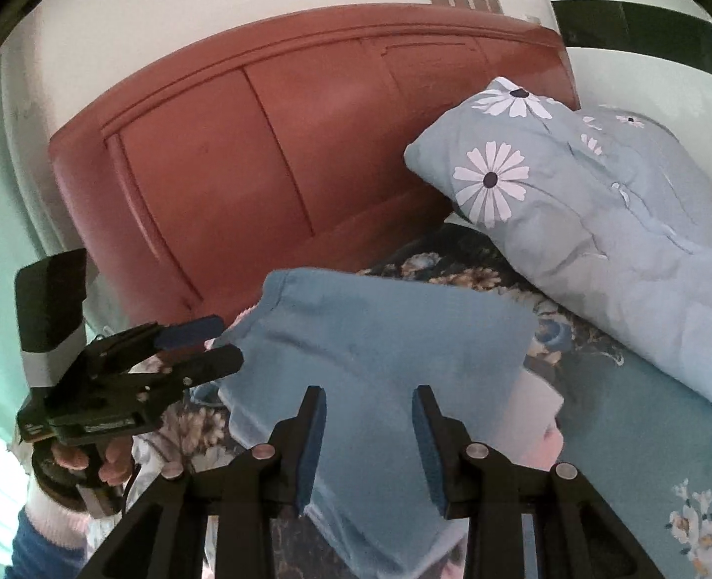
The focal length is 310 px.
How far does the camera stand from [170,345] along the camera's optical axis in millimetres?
206

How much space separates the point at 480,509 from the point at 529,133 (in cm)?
60.7

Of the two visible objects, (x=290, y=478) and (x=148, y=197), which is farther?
(x=148, y=197)

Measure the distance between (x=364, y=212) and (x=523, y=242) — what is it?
1.087 feet

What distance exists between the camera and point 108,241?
421mm

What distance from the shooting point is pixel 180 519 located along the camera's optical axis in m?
0.05

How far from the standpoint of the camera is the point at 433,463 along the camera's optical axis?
0.255ft

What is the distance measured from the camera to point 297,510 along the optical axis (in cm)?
6.1

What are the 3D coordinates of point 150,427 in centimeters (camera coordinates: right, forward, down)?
(-10.9, 12.1, 6.9)

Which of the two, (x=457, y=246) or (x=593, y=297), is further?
(x=457, y=246)

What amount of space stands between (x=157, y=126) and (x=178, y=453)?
55.8 centimetres

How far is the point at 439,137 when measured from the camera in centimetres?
50.5

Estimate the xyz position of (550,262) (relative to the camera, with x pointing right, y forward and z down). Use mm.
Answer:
(312, 418, -50)

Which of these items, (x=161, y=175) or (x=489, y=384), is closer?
(x=489, y=384)

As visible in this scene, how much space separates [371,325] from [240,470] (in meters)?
0.14

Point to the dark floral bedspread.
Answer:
[667,446]

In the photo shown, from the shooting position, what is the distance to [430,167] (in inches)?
20.34

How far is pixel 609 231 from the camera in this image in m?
0.40
